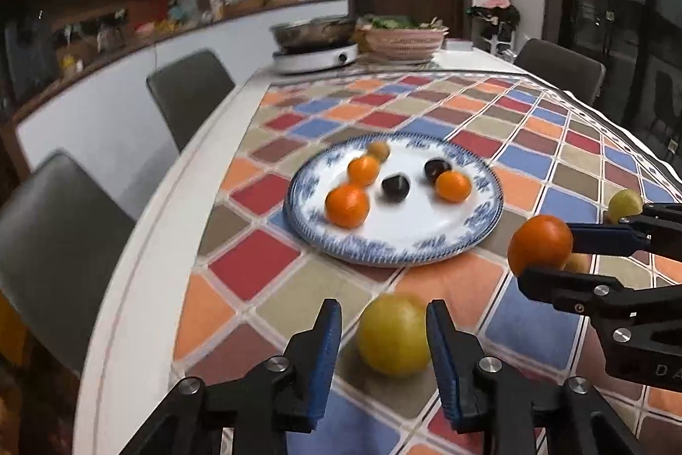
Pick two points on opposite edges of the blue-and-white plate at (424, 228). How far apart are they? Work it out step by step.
Actual span ≈ 21.6 cm
Opposite edges: (284, 203), (503, 196)
Span in pixels = √((503 - 284)² + (203 - 196)²) = 219 px
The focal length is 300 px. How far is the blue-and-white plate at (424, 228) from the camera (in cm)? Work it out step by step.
Distance from the camera = focal length × actual span / span in pixels = 300 × 21.6 / 219 = 29.6 cm
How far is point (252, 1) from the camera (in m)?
1.44
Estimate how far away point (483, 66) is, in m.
0.78
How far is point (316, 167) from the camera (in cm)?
33.4
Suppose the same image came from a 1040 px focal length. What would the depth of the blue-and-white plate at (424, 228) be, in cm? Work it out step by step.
Distance from the camera = focal length × actual span / span in pixels = 1040 × 21.6 / 219 = 102.6 cm
